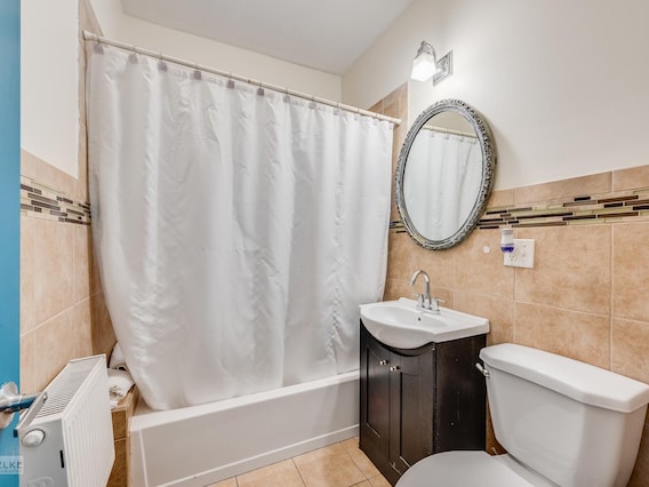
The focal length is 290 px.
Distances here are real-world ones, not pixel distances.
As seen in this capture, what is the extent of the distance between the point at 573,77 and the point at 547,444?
1.24 metres

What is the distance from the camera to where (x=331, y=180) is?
175 centimetres

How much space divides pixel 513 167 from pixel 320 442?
172 cm

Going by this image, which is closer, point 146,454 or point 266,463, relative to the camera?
point 146,454

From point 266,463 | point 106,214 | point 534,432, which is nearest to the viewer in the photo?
point 534,432

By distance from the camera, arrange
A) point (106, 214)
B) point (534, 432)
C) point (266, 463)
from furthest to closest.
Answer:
point (266, 463) > point (106, 214) > point (534, 432)

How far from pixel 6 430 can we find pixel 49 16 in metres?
1.15

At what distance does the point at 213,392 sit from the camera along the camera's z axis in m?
1.48

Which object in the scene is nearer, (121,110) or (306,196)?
(121,110)

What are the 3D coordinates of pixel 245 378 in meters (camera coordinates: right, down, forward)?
(-0.42, 0.72, 1.55)

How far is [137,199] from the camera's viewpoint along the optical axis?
4.23ft

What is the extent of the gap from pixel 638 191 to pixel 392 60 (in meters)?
1.55

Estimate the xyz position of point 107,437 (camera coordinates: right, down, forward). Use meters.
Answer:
(-0.74, 0.66, 0.99)

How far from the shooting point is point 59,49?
98 cm

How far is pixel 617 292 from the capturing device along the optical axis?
37.4 inches

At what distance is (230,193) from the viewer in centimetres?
149

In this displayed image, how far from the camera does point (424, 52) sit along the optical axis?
1.52 m

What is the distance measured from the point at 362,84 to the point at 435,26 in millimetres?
705

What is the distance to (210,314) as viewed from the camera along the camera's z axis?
4.73 ft

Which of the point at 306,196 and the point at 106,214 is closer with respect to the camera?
the point at 106,214

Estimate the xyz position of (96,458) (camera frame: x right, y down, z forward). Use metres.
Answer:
(-0.69, 0.65, 0.87)

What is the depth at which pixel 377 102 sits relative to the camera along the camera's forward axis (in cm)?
208

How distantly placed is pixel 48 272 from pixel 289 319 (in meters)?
1.07
